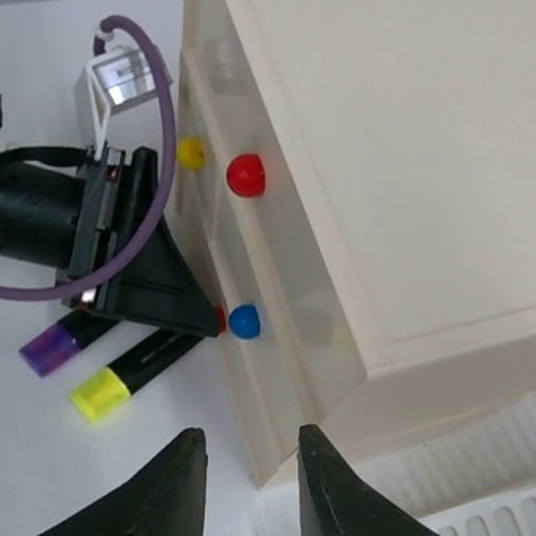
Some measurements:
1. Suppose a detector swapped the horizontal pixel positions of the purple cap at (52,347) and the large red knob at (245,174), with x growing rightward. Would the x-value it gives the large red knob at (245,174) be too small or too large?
Too small
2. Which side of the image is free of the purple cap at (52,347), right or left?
Right
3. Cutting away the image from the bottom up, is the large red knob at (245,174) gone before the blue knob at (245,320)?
No
